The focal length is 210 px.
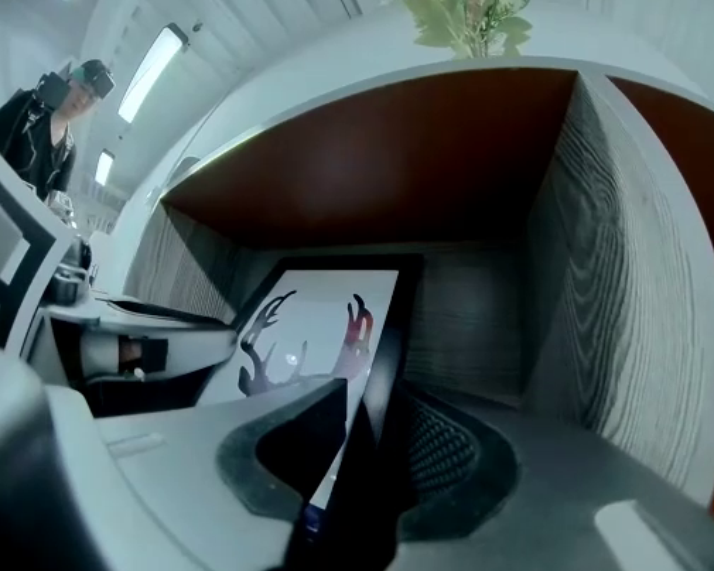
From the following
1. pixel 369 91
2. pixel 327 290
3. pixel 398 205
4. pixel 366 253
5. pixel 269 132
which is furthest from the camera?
pixel 366 253

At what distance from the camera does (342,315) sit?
0.14m

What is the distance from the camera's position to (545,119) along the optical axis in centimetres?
5.3

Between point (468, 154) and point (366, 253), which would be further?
point (366, 253)

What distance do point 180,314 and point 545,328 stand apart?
24.8cm

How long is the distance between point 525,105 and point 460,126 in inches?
1.10

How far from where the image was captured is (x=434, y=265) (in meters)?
0.17

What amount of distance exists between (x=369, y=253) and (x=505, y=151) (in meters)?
0.14

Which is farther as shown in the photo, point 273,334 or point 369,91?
point 273,334

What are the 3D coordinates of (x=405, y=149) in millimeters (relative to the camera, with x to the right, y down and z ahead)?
(22, -65, 90)

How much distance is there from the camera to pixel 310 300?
154 millimetres

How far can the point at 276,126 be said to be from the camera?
0.09m

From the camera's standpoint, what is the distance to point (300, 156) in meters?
0.10

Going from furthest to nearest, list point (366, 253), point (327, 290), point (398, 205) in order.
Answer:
point (366, 253), point (327, 290), point (398, 205)

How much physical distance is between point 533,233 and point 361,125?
0.12 m

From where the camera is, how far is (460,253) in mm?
158

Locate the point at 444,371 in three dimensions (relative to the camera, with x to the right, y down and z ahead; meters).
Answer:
(0.062, 0.062, 0.140)

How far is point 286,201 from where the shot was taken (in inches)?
5.83

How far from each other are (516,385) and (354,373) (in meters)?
0.11

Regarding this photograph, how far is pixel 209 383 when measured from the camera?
0.484 feet

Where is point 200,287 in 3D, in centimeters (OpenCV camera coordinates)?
(-17.0, 0.3, 20.6)

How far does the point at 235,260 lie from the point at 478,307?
264 mm

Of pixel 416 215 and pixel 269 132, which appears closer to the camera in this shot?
pixel 269 132
